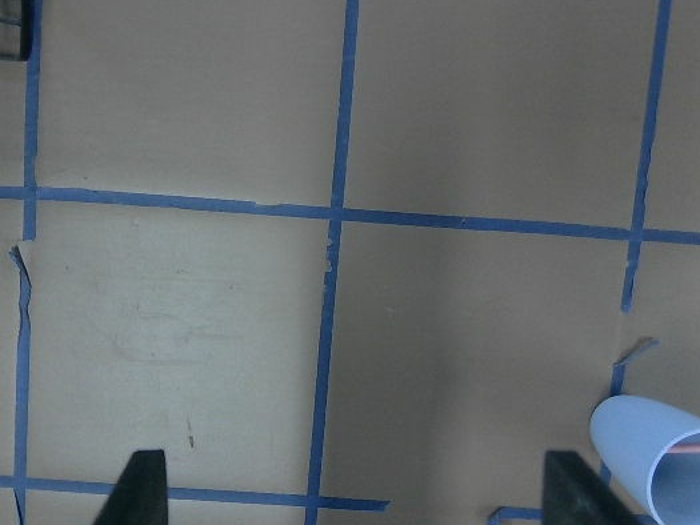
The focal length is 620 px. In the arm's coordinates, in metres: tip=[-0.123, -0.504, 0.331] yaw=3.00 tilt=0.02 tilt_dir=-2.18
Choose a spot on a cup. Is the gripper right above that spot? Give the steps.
Cup: at (635, 431)
Spot straight below the gripper: (314, 279)
Offset right in the image ≈ 0.230 m
Offset up in the image ≈ -0.106 m
Image right, in the arm's axes = (cos(yaw), sin(yaw)) = (cos(3.00), sin(3.00)) = (-0.990, 0.141)
Image up, in the arm's axes = (-sin(yaw), cos(yaw)) = (-0.141, -0.990)
Move = offset right · image right + offset up · image up = 0.230 · (-0.990, 0.141) + (-0.106) · (-0.141, -0.990) = (-0.213, 0.137) m
Target = tip + move = (-0.123, -0.504) + (-0.213, 0.137) = (-0.336, -0.367) m
Distance to move = √((-0.213)² + 0.137²) = 0.253 m
Lined up (within 0.02 m)? 0.253 ≥ 0.02, so no
